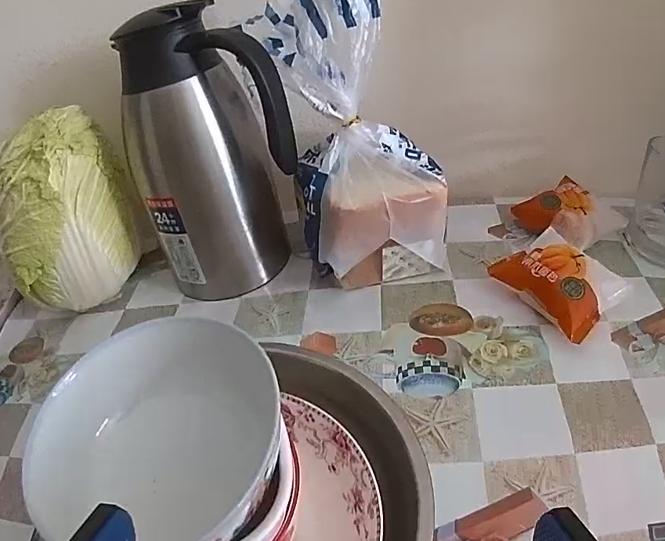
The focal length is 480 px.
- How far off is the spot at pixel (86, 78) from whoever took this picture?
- 18.3 inches
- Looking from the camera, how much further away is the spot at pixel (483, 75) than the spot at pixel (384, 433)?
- 8.2 inches
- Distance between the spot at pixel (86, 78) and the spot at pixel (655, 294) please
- 24.8 inches
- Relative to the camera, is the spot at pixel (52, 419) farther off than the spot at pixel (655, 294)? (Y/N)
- N
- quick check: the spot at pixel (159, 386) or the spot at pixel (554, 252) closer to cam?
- the spot at pixel (159, 386)
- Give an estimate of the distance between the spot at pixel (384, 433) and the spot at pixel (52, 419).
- 6.8 inches
